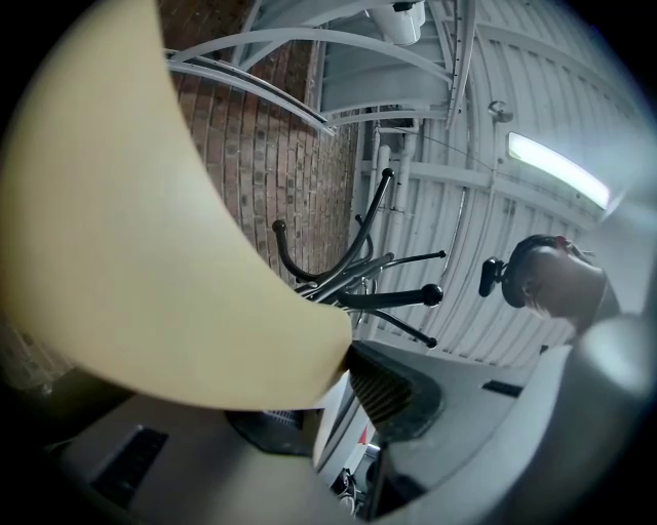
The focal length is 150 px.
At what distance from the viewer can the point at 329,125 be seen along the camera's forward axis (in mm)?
611

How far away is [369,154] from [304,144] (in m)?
0.85

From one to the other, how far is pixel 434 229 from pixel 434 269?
41.0 cm

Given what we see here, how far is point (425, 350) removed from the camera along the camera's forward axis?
1.62 meters

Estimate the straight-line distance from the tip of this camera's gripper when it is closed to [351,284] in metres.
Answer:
0.13

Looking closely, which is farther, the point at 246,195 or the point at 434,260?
the point at 434,260

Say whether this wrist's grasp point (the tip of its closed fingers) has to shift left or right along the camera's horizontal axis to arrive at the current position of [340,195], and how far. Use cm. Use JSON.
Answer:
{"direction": "right", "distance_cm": 6.3}

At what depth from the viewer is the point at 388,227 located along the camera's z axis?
122.6 centimetres

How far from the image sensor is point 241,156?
445 millimetres

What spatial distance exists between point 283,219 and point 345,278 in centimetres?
59.8

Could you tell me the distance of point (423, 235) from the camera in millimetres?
1390

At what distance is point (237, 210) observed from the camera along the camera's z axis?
507mm

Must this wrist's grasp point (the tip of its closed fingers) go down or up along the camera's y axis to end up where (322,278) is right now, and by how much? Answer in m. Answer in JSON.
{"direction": "up", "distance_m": 0.037}

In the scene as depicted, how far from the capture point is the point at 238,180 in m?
0.47

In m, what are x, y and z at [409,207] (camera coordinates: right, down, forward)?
(0.767, -0.570, 1.377)

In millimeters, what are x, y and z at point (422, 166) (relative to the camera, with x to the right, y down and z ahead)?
(762, -827, 1053)

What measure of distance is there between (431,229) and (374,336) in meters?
1.30

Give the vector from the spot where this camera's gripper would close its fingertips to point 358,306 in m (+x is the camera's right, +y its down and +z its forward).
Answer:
(0.021, -0.011, 0.045)

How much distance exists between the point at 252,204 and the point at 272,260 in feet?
0.92

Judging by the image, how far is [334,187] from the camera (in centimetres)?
100.9

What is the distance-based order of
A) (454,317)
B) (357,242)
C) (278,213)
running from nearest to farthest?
(357,242) → (278,213) → (454,317)

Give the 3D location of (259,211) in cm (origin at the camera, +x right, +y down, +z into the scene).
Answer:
(-29.6, -22.3, 58.9)

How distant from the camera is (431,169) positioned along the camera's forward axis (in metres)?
1.02

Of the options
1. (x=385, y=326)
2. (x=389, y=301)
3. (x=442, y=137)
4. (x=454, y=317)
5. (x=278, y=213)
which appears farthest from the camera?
(x=385, y=326)

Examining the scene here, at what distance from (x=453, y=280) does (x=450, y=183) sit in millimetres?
941

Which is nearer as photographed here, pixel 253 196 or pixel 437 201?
pixel 253 196

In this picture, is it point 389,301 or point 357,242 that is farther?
point 357,242
